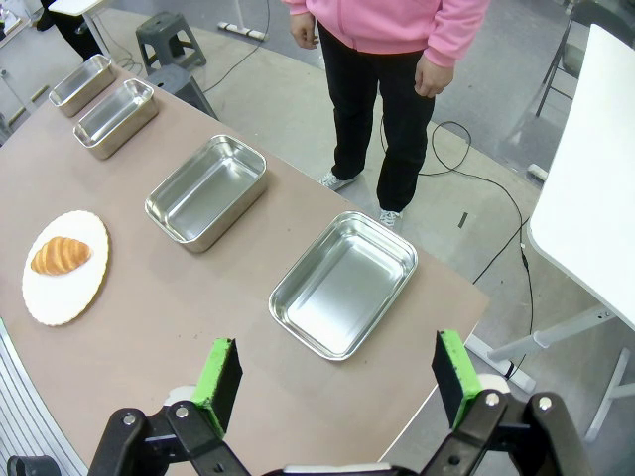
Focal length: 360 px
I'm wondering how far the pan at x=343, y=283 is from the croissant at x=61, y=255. approx. 48.1 centimetres
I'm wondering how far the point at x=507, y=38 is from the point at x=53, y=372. approx. 315.2 centimetres
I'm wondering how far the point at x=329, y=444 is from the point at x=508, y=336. approx. 117.5 centimetres
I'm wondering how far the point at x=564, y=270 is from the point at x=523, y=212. approx. 120.5 centimetres
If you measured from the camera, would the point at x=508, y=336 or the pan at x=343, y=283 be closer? the pan at x=343, y=283
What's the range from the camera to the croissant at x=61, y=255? approx. 50.6 centimetres
